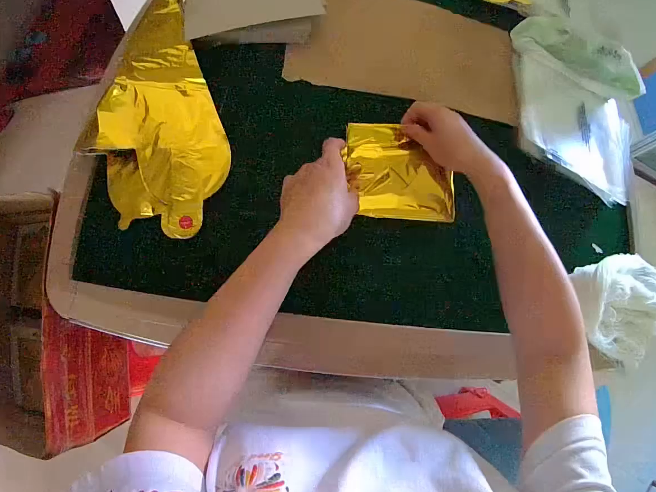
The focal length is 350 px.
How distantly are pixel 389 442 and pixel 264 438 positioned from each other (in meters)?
0.10

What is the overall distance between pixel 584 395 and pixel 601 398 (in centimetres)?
79.8

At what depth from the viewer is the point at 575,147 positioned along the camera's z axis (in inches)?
16.70

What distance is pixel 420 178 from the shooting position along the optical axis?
1.271 feet

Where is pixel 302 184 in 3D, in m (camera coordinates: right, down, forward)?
(-0.024, -0.056, 0.313)

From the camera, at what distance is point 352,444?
0.25 meters

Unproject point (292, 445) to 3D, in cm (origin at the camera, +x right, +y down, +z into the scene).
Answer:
(-2.9, 15.9, 24.2)

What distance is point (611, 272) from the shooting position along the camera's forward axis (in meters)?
0.36

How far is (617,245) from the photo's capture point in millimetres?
433

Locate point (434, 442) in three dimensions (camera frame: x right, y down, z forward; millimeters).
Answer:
(91, 164, 246)

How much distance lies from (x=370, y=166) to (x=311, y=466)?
31.2cm

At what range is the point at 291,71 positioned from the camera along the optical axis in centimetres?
41.6

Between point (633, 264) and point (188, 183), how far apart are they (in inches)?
25.95

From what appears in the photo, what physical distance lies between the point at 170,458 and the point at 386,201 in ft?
1.08

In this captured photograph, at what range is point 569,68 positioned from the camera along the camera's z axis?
443 millimetres

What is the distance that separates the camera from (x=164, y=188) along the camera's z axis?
359 mm

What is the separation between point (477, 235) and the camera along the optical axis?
0.39 metres
